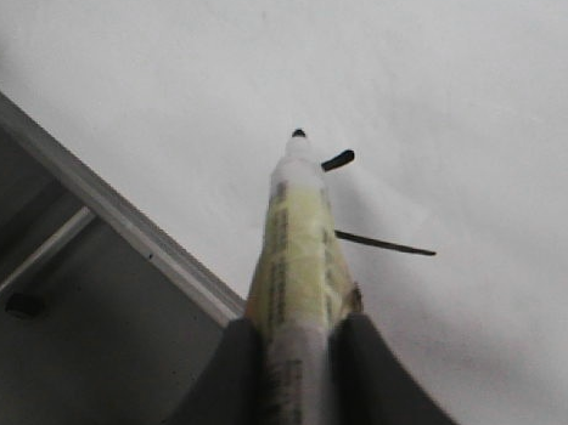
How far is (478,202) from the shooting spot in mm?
194

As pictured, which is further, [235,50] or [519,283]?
[235,50]

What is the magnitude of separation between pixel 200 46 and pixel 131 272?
1049 millimetres

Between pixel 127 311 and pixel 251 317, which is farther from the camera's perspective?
pixel 127 311

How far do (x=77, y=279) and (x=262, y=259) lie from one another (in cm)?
120.8

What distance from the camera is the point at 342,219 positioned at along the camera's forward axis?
0.754 ft

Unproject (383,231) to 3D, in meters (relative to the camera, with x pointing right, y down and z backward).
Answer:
(0.037, 0.007, -0.220)

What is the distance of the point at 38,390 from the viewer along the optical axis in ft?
3.818

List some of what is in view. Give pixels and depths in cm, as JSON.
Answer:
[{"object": "marker", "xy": [298, 251], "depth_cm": 12.4}]

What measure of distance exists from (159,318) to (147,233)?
0.924 metres

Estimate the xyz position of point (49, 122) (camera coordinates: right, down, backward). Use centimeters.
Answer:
(-12.9, -5.0, -33.2)

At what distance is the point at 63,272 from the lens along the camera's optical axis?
1267mm

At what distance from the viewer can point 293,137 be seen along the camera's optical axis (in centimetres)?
18.1

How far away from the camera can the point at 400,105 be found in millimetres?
201

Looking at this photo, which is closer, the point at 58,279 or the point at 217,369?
the point at 217,369

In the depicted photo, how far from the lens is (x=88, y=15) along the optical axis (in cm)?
28.6

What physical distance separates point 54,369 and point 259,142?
1082mm

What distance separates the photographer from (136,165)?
29.7 centimetres
